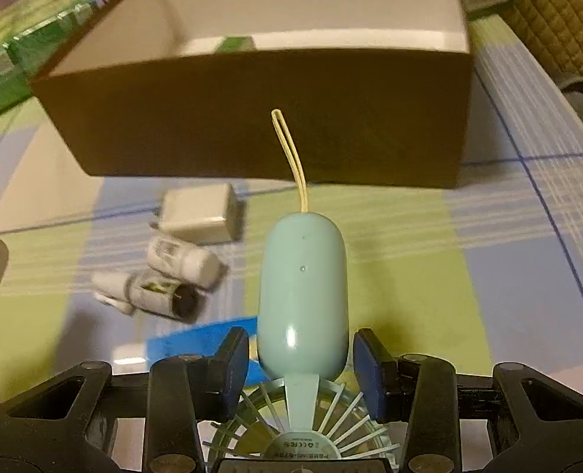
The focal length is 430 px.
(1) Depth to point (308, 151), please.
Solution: 12.4in.
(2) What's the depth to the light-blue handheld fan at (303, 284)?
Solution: 5.4in.
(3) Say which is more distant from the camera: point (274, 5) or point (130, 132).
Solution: Point (274, 5).
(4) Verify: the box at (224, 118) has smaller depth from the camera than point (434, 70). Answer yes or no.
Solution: No.
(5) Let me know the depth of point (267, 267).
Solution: 5.8in.
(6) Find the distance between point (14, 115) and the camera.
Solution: 20.4in.
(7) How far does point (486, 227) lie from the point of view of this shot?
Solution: 11.4in.
